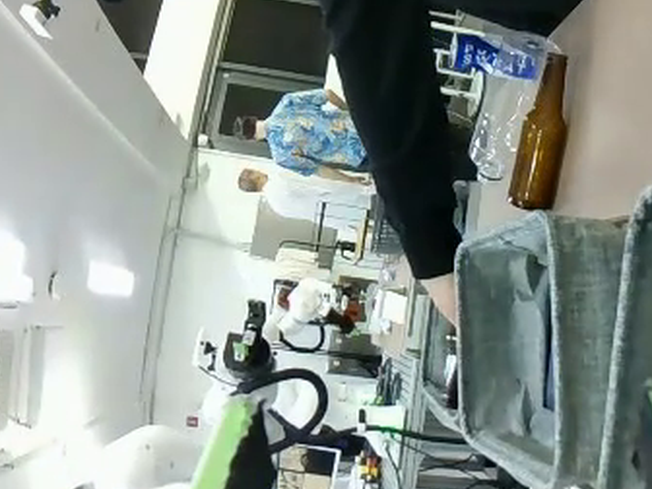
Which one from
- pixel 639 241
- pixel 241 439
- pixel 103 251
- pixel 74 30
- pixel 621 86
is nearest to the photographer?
pixel 241 439

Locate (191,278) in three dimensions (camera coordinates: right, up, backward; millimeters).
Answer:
(-1096, -278, -5599)

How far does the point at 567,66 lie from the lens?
2.685ft

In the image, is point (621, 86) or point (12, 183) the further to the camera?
point (12, 183)

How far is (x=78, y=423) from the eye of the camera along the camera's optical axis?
4135 millimetres

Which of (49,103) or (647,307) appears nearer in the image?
(647,307)

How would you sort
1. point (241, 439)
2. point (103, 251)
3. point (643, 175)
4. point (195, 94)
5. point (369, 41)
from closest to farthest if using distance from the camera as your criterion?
point (241, 439) → point (643, 175) → point (369, 41) → point (103, 251) → point (195, 94)

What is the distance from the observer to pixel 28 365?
134.93 inches

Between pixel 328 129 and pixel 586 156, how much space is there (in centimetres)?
393.3

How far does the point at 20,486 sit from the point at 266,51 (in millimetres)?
3970

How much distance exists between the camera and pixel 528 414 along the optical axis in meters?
0.738

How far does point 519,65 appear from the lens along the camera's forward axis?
905 millimetres

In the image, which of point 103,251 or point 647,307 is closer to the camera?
point 647,307

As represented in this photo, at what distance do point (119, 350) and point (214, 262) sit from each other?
1136mm

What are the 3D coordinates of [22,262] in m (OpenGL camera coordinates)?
(-1.530, -0.106, -3.297)

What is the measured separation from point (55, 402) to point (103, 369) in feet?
2.592

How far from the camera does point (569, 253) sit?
0.490 meters

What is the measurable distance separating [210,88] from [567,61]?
5230 mm

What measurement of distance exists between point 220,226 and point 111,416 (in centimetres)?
175.4

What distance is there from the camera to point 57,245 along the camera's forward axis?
3.698 metres

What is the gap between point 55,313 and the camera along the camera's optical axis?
3741 mm

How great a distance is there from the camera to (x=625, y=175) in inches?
24.19

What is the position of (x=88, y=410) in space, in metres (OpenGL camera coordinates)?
(-1.557, -1.069, -4.288)
